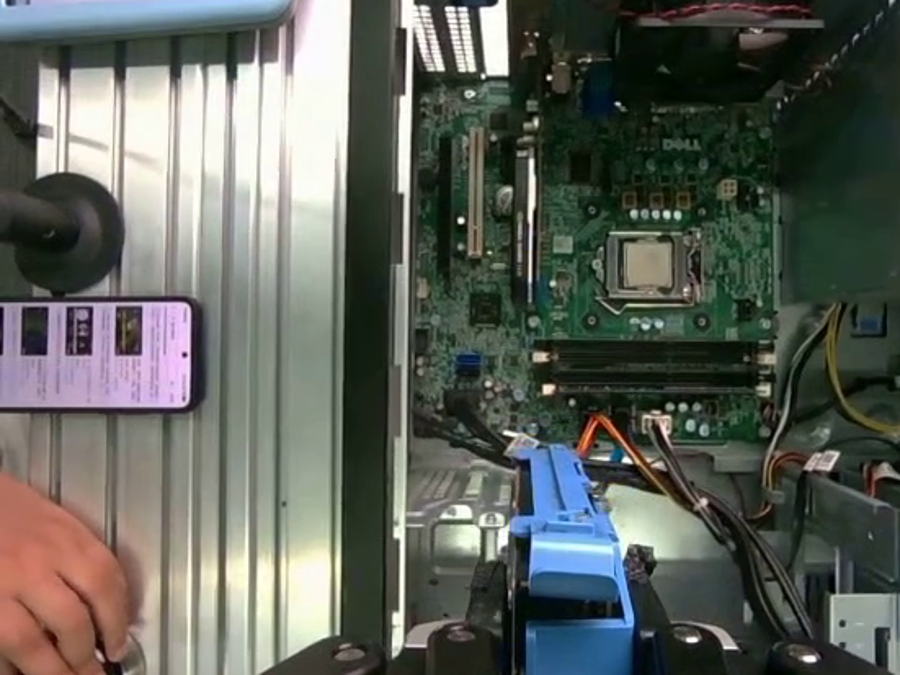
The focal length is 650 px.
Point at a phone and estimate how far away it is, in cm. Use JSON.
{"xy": [74, 353], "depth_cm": 44.0}
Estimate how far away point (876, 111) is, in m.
0.33
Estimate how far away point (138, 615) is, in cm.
44.9
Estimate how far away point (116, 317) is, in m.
0.44
